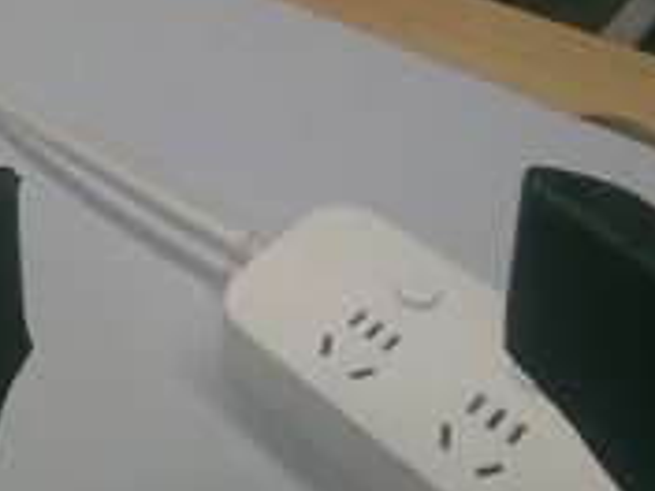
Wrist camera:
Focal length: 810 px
Question: Let me know the depth of the strip near [429, 411]. Answer in a sentence.
Answer: The camera sees the strip near [429, 411] at a depth of 238 mm.

Question: From the camera's viewpoint, is point [232, 407] closer in than point [437, 128]? True or false?
Answer: true

Question: I'm trying to tell which is farther from the camera, point [426, 470] or point [50, 72]. Answer in a sentence.
Answer: Between point [426, 470] and point [50, 72], the one lying at greater depth is point [50, 72].

Question: In this picture, how far from the camera is point [589, 165]? Answer in a sentence.
Answer: The camera is separated from point [589, 165] by 360 mm.

Question: If you measured straight from the strip near [429, 411] to point [120, 407] with a ruler, what would you get? Answer in a sentence.
Answer: The distance separating the strip near [429, 411] and point [120, 407] is roughly 97 mm.

Question: How far away from the viewer does point [403, 351] sit? Answer in a sentence.
Answer: By my estimate, point [403, 351] is 250 mm from the camera.

Question: From the camera's point of view, is point [120, 407] more than 100 mm away? True or false?
Answer: true

